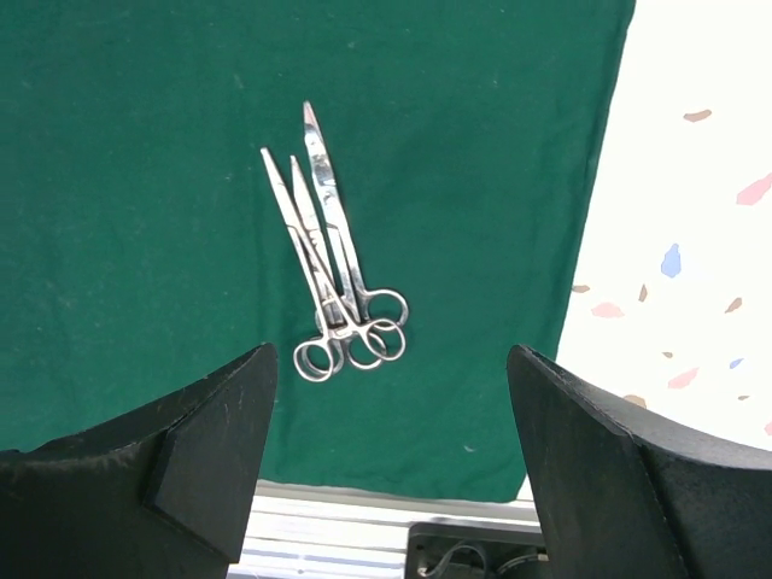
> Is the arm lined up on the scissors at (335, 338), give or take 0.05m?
no
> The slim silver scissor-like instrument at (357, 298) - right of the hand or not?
no
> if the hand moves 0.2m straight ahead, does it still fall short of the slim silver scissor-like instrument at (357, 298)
no
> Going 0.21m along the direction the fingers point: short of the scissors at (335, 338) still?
no
